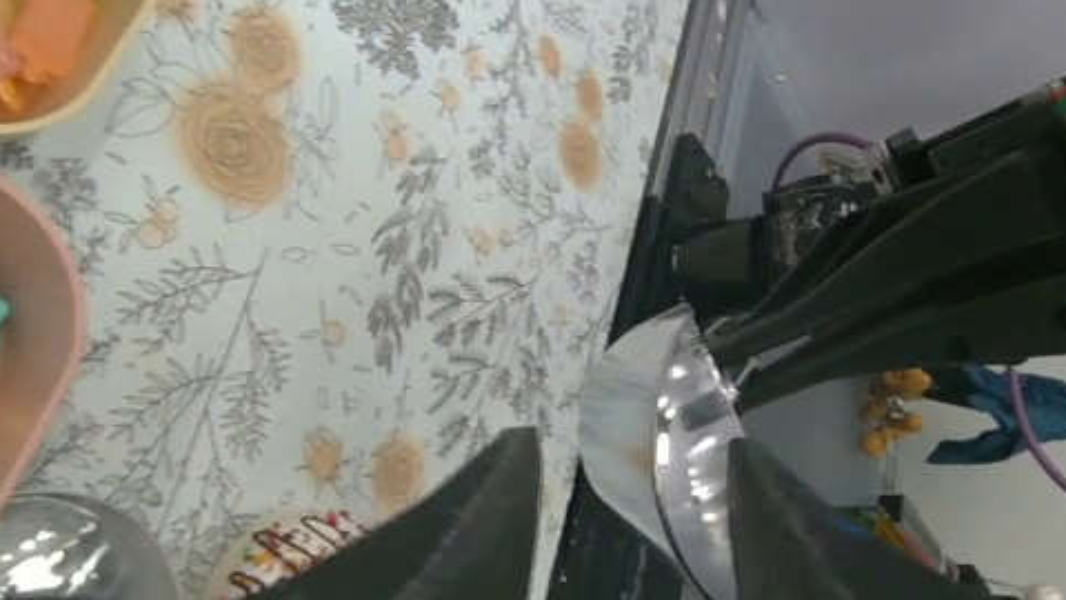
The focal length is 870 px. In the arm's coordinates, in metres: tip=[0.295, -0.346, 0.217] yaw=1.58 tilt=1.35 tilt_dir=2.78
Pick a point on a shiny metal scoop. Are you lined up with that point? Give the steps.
Shiny metal scoop: at (662, 423)
Where the gripper would land if it went straight down: (63, 497)
Error right in the image ≈ 0.047 m
Error up in the image ≈ 0.014 m
Image right, in the arm's axes = (cos(yaw), sin(yaw)) = (cos(1.58), sin(1.58)) = (-0.009, 1.000)
Image up, in the arm's axes = (-sin(yaw), cos(yaw)) = (-1.000, -0.009)
Move = error right * image right + error up * image up = 0.047 * (-0.009, 1.000) + 0.014 * (-1.000, -0.009) = (-0.014, 0.047) m
Goal = tip + move = (0.295, -0.346) + (-0.014, 0.047) = (0.281, -0.299) m
Length of the move = sqrt((-0.014)^2 + 0.047^2) = 0.049 m
Lined up (within 0.02 m)? 0.049 >= 0.02, so no
